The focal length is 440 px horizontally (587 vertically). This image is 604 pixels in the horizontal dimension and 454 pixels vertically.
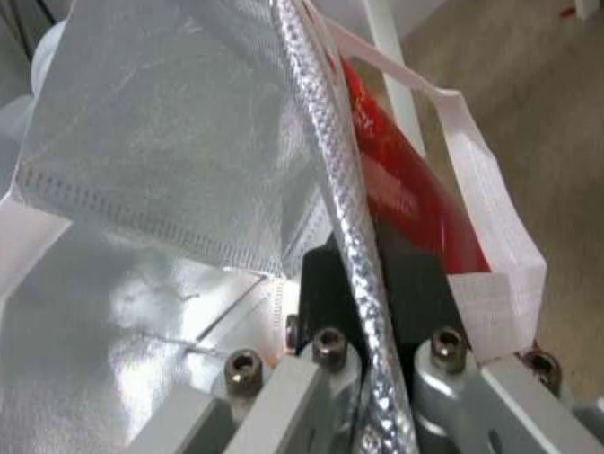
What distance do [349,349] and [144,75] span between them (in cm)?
14.0

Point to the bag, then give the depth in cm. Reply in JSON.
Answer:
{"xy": [163, 122], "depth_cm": 20.0}

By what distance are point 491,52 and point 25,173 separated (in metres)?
1.227

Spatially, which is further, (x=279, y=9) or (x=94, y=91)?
(x=94, y=91)

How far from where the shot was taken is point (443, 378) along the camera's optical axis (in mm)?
89

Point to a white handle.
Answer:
(486, 193)

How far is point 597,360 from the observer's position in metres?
0.651

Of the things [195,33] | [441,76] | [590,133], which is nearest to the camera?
[195,33]

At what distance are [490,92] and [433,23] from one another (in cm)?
39.2

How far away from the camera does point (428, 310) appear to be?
104mm

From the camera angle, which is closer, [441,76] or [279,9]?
[279,9]

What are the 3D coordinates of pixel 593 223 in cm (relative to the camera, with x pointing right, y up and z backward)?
(54.4, 0.5, -77.6)

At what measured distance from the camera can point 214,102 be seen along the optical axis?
19.2cm

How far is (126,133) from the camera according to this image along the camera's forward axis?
200 mm

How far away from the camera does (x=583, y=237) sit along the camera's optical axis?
0.771 meters

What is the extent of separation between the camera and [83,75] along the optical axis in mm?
190

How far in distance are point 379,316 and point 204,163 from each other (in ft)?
0.418

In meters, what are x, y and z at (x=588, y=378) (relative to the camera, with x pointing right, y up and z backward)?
(0.443, -0.175, -0.645)

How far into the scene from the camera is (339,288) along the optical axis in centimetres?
11.3
